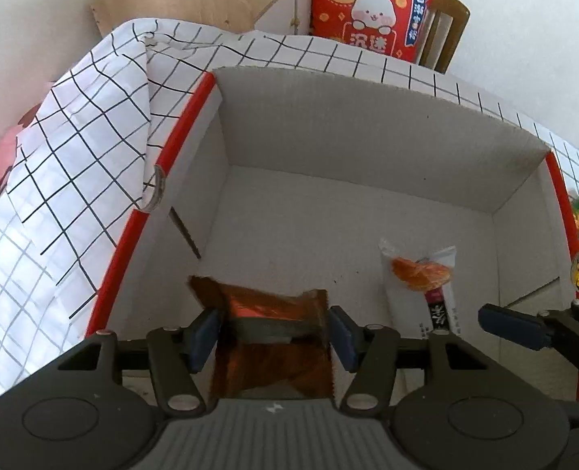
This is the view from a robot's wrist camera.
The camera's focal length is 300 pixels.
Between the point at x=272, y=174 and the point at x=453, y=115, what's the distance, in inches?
~6.4 inches
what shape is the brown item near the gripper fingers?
It's roughly rectangular, with crinkled corners sticking out at the top.
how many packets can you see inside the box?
two
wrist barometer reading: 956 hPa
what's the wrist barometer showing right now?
The wrist barometer is showing 956 hPa.
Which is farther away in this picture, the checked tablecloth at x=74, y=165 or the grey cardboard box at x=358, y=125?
the checked tablecloth
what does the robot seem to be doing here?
handling packets in a box
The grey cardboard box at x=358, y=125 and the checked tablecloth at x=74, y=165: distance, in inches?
~11.4 inches
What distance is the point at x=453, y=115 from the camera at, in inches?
~7.2 inches
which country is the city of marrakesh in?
Marrakesh is in Morocco.
